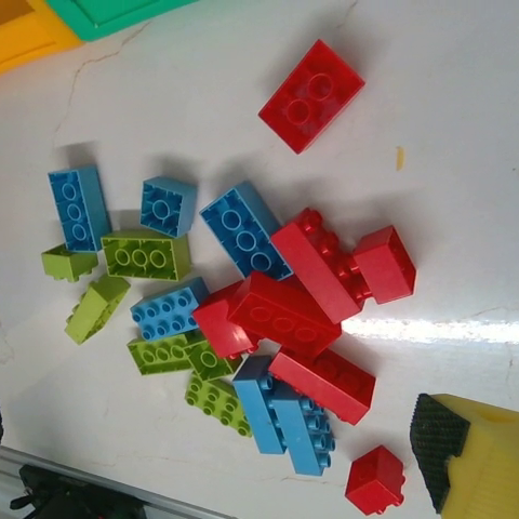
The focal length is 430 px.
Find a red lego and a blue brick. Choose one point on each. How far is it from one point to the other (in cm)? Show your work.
Red lego: pixel (323, 83), depth ≈ 21.2 cm
Blue brick: pixel (76, 188), depth ≈ 31.8 cm
Difference across the image ≈ 15.9 cm
Depth difference = 31.8 - 21.2 = 10.6 cm
Distance = sqrt(difference across the image^2 + depth difference^2) = sqrt(15.9^2 + 10.6^2) = 19.1 cm
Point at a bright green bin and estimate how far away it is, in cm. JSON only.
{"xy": [92, 18], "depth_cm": 24.2}
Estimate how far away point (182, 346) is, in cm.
33.4
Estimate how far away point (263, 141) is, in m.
0.259
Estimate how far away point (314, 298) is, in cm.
26.2
